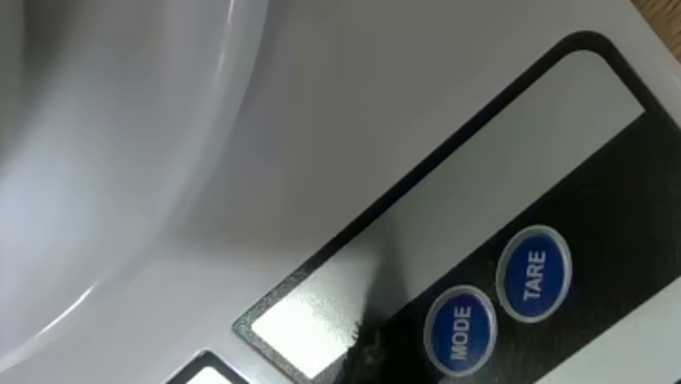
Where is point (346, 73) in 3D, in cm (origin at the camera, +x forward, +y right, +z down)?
(8.4, 0.1, -1.6)

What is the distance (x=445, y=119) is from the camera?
8.5cm

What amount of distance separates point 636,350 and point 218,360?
0.212ft

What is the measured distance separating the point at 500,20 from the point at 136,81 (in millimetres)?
47

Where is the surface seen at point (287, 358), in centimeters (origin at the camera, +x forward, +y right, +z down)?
(9.8, -0.8, 2.5)

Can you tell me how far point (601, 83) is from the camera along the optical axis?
3.19 inches

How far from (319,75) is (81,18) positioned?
1.18 inches

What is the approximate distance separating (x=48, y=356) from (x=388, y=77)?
2.69 inches

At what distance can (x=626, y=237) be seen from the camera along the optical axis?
0.087 m

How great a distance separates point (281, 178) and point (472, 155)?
2.7 centimetres

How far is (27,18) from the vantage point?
0.252 ft

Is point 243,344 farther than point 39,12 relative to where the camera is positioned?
Yes

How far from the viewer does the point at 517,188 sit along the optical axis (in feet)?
0.284

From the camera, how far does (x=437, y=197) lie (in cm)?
8.8

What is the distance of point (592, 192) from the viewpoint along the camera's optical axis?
8.6 cm

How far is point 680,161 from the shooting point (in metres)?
0.083

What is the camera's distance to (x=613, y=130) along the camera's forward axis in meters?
0.083

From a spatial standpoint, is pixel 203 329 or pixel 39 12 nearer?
pixel 39 12

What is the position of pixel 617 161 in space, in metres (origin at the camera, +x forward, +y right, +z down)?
(0.084, 0.039, -0.004)
